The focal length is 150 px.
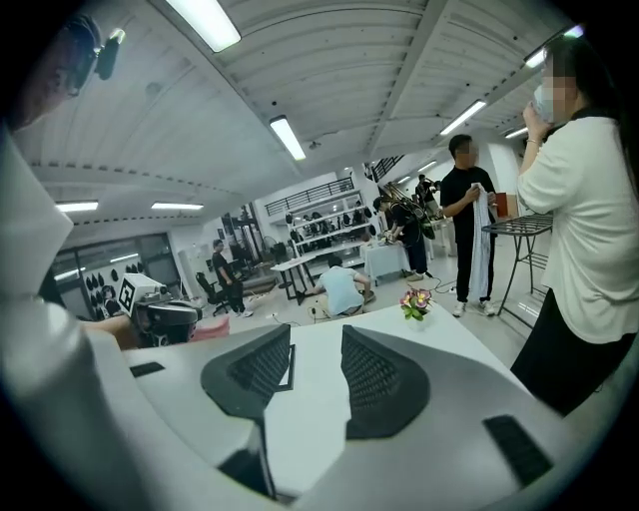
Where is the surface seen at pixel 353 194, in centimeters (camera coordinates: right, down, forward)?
(87.8, -155.2, 369.7)

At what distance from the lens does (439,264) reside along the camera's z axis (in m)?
2.426

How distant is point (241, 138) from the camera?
73.46 inches

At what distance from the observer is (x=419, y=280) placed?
2.181 meters

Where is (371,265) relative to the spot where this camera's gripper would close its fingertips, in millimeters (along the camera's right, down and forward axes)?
(860, 145, 2288)

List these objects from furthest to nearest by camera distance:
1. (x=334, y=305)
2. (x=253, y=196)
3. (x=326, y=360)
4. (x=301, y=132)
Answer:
(x=253, y=196) > (x=301, y=132) > (x=334, y=305) > (x=326, y=360)

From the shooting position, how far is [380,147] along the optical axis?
11.520 feet

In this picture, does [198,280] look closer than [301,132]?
No

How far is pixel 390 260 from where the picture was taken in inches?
93.11

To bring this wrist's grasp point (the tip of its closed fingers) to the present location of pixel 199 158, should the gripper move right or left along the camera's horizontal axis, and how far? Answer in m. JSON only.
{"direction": "left", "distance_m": 2.005}

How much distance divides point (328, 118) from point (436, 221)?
2859 millimetres

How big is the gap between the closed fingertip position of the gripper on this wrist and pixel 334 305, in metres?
1.717

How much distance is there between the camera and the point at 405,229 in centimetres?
215.7

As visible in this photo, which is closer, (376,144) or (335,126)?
(335,126)

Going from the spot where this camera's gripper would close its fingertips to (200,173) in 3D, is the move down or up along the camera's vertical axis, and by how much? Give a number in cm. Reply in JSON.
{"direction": "up", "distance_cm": 161.9}

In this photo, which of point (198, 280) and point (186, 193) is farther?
point (198, 280)

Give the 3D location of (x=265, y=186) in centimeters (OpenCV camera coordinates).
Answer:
(-160.8, -198.9, 405.0)

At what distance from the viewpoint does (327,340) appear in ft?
1.794

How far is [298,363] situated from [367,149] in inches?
177.13

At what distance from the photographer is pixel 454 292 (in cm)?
153.5

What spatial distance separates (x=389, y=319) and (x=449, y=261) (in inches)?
113.11

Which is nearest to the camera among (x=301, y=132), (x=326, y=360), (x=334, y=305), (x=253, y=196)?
(x=326, y=360)

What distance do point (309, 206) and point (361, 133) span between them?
208.1 centimetres

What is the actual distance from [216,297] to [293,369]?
372.1 centimetres

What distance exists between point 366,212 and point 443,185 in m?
2.308

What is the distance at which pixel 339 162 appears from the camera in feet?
12.192

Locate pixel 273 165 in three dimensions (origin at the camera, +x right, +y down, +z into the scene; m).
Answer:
(-1.091, -2.068, 3.124)
